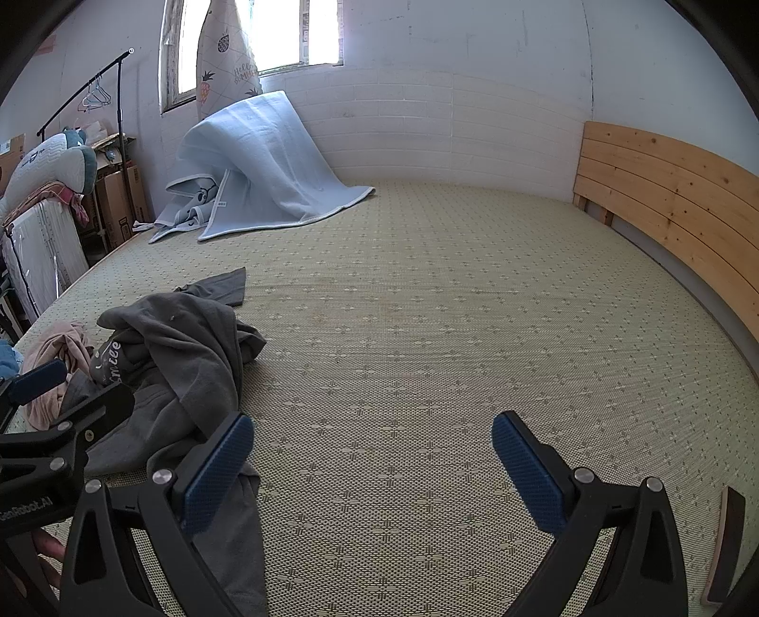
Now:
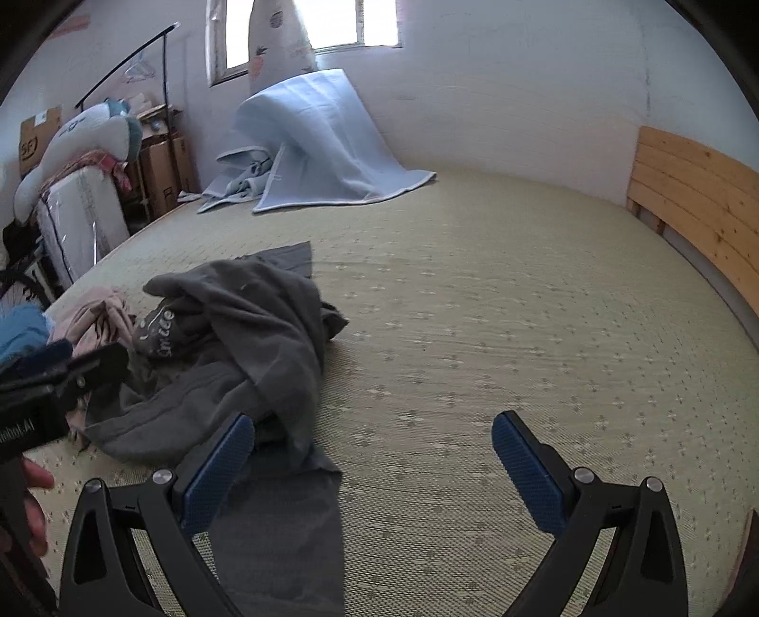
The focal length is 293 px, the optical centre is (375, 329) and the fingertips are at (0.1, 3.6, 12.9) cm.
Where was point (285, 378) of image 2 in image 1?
[203, 395]
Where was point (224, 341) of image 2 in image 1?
[159, 366]
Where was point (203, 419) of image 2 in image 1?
[144, 435]
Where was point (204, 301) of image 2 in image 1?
[142, 332]
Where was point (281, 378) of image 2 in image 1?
[200, 396]
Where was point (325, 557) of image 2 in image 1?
[249, 552]
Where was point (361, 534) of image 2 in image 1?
[277, 531]
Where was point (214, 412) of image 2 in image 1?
[151, 428]
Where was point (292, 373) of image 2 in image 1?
[209, 391]
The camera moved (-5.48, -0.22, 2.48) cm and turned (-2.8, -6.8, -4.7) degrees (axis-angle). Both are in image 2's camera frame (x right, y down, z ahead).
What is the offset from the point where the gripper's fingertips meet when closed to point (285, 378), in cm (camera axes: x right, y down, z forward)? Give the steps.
Same point in image 1: (203, 395)
Lens distortion: too large to triangulate
Depth ≈ 20.2 cm
Right of the camera ≈ -6.4 cm
Down from the camera ≈ 3.5 cm
From the fingertips = (right, down, depth) - fingertips = (-6.4, 3.5, 20.2) - (0.1, 3.6, 12.9) = (-6.5, -0.1, 7.3) cm
Would the fingertips close on that exact spot? no
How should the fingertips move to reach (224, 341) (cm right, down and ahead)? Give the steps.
Same point in image 1: (159, 366)
Lens distortion: too large to triangulate
Depth ≈ 23.3 cm
Right of the camera ≈ -13.2 cm
Down from the camera ≈ 1.0 cm
From the fingertips = (right, down, depth) - fingertips = (-13.2, 1.0, 23.3) - (0.1, 3.6, 12.9) = (-13.3, -2.6, 10.4) cm
Would the fingertips close on that exact spot? no
